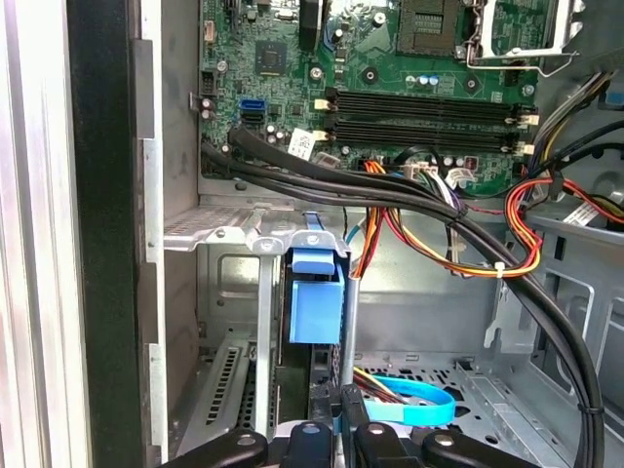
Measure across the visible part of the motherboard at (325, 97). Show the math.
Physical size ≈ 24.3 cm
Edges: (201, 97), (533, 97)
Size in the image = 533 - 201 = 332 px
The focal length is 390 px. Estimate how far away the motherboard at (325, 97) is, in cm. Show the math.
Distance from the camera = focal length × physical size / size in the image = 390 × 24.3 / 332 = 28.5 cm
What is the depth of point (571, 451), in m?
0.235
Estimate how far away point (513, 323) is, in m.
0.272
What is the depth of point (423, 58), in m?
0.275
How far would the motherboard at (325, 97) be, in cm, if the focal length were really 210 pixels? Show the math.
Distance from the camera = focal length × physical size / size in the image = 210 × 24.3 / 332 = 15.4 cm
